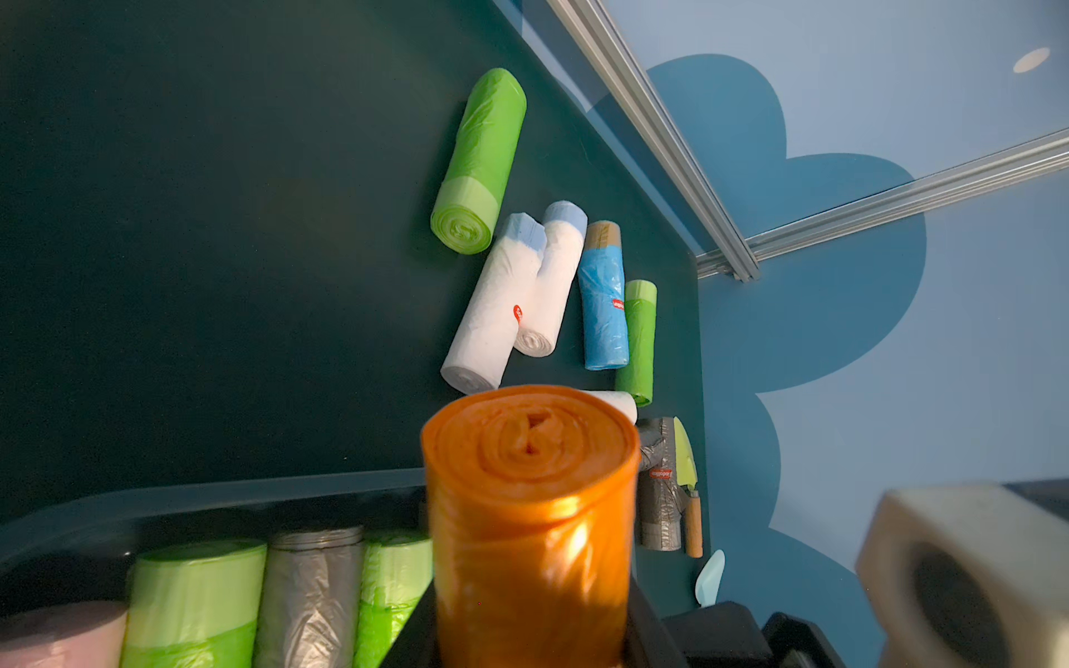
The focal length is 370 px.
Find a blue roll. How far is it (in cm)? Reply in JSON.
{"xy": [603, 254], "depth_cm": 38.0}
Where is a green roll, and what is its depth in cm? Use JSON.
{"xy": [465, 212], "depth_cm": 25.6}
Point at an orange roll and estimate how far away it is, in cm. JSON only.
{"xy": [540, 548], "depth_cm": 5.9}
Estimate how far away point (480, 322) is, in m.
0.258
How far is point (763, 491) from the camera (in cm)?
59.1
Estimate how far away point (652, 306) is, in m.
0.440
